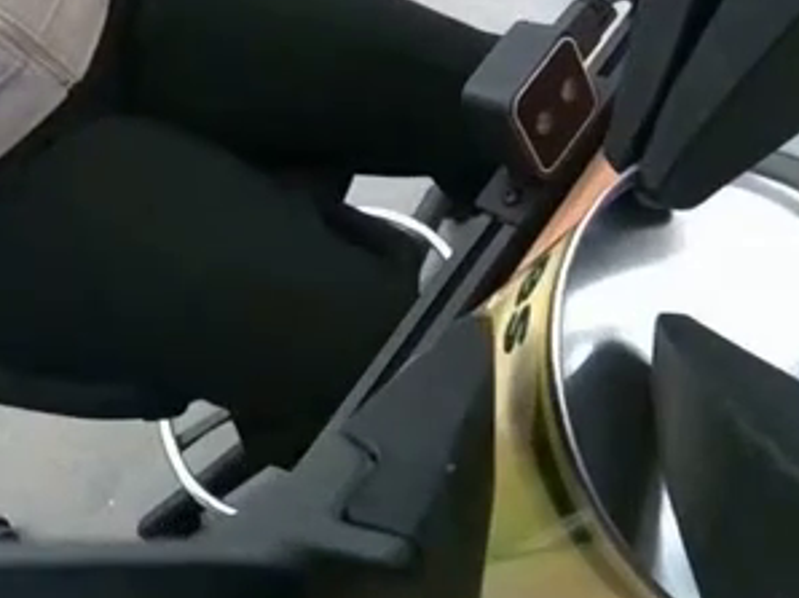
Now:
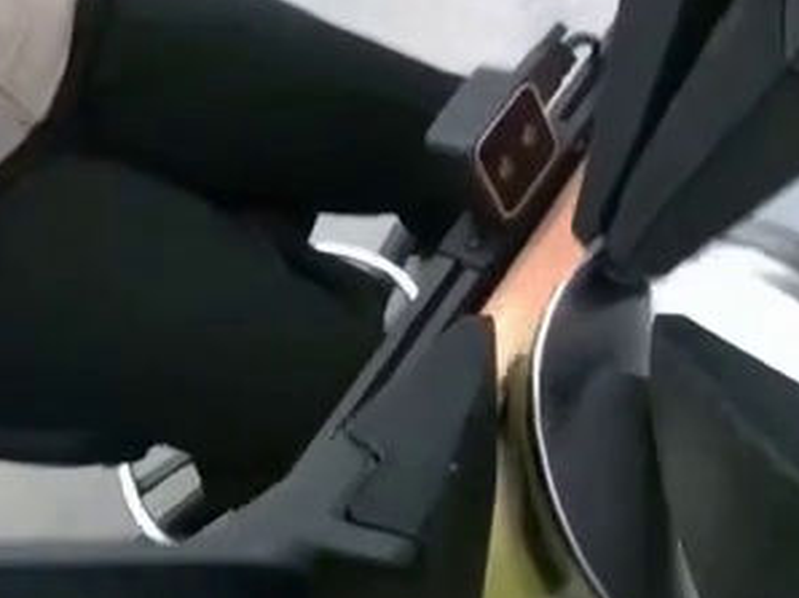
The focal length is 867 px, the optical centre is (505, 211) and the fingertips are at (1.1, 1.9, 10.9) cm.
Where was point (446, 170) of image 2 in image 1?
[483, 124]
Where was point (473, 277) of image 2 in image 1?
[509, 232]
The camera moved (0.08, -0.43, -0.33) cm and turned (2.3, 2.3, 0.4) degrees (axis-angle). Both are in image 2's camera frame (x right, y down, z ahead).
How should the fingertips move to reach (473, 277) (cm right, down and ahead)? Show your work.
In image 1: (509, 232)
Lens distortion: small
Corrected for the turn = (509, 232) rotated by (-2.3, -2.3, -0.4) degrees = (474, 267)
Disparity in y = 267 − 277 = -10 px
Pixels from centre = 267 − 211 = 56 px
Depth = (focal length × move down − pixels from centre × move ahead) ÷ disparity = (867 × (-0.43) − 56 × (-0.33)) ÷ (-10) = (-372.81 − (-18.48)) ÷ (-10) = -354.33 ÷ (-10) = 35.4 cm
Right of the camera = (x − centre x) × depth ÷ focal length = (473 − 505) × 35.4 ÷ 867 = -1.3 cm
Down from the camera = (y − centre y) × depth ÷ focal length = (277 − 211) × 35.4 ÷ 867 = 2.7 cm
From the fingertips = (right, down, depth) − fingertips = (-1.3, 2.7, 35.4) − (1.1, 1.9, 10.9) = (-2.4, 0.8, 24.5) cm
Is that point where the fingertips would close? no
